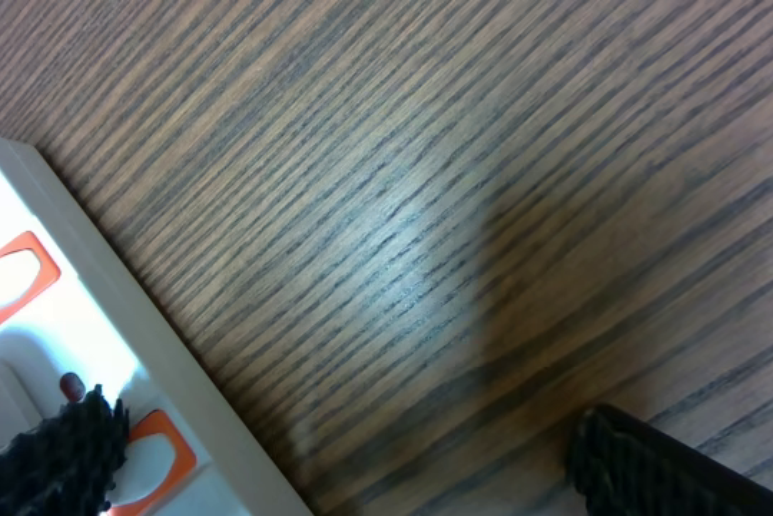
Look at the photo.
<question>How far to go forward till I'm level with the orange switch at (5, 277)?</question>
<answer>about 1.0 in</answer>
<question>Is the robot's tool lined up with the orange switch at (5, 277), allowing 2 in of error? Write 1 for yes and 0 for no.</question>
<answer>0</answer>
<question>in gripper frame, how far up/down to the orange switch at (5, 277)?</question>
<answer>up by 0.8 in</answer>
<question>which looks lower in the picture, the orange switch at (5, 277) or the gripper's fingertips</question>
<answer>the gripper's fingertips</answer>
